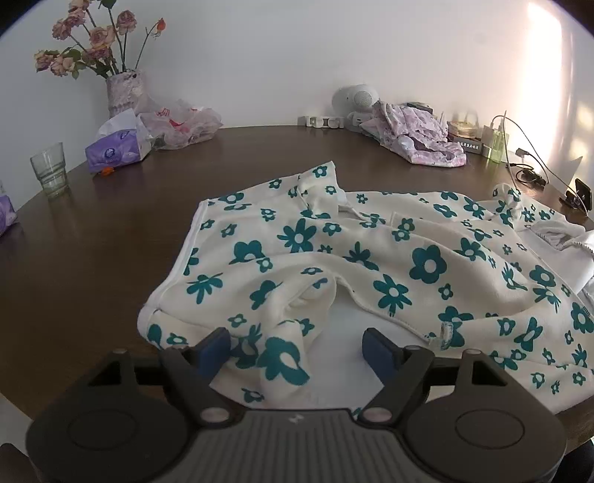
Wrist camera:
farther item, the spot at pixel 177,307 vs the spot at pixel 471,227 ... the spot at pixel 471,227
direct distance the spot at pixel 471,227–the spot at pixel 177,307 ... 28.5 cm
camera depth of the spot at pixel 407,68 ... 56.7 cm
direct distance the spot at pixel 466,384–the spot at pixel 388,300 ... 11.1 cm
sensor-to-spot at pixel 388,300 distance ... 17.5 cm
